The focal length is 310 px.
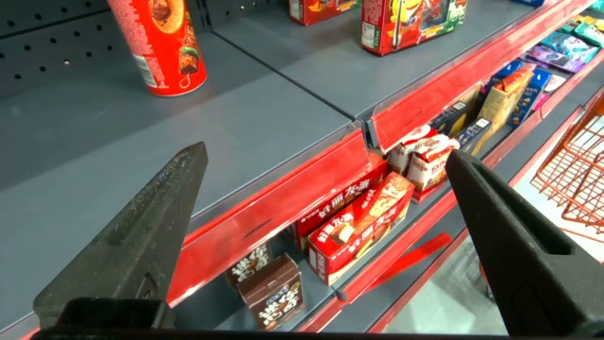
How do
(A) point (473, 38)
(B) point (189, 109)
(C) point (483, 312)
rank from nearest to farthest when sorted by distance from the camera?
(B) point (189, 109) → (A) point (473, 38) → (C) point (483, 312)

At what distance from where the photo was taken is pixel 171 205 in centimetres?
9.5

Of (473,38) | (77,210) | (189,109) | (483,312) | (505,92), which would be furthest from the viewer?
(483,312)

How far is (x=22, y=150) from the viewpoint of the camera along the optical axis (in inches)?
11.37

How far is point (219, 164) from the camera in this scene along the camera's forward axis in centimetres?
26.1

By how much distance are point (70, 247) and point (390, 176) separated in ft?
1.793

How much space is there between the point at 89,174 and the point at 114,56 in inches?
8.07

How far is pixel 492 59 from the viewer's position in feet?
1.290

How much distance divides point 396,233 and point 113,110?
56.0 cm

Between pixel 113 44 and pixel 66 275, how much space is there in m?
0.406

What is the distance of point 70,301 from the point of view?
0.064 meters

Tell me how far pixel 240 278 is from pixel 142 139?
0.347m

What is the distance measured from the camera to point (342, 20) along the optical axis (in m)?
0.445

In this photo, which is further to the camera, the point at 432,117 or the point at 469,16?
the point at 469,16

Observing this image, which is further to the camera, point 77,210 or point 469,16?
point 469,16

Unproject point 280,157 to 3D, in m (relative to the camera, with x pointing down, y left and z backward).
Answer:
(-0.016, 0.015, -0.264)

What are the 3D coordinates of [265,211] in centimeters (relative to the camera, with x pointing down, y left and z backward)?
(2.7, 2.6, -25.1)

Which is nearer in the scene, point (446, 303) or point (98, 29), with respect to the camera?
point (98, 29)

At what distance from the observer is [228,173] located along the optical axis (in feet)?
0.832

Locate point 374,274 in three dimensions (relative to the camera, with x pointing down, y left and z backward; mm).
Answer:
(200, -155, -642)

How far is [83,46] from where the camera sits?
366 millimetres

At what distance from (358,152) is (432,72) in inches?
5.50

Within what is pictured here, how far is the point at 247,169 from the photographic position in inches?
10.09
